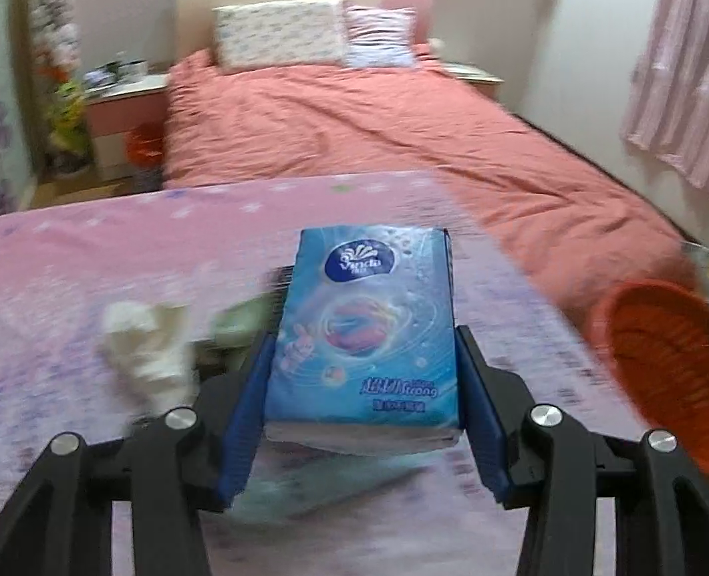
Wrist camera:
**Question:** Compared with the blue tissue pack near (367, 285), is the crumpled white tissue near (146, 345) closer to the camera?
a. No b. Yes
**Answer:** a.

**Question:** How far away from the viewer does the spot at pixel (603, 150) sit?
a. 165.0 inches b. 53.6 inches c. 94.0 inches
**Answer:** c.

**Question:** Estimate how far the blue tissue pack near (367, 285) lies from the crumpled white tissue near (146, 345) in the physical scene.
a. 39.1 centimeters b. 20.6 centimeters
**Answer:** b.

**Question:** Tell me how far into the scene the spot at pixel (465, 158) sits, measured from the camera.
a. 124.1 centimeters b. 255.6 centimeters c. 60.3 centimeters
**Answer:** a.

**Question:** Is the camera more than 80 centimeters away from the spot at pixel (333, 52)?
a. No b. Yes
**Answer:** b.

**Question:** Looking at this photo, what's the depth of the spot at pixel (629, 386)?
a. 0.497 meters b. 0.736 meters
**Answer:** a.

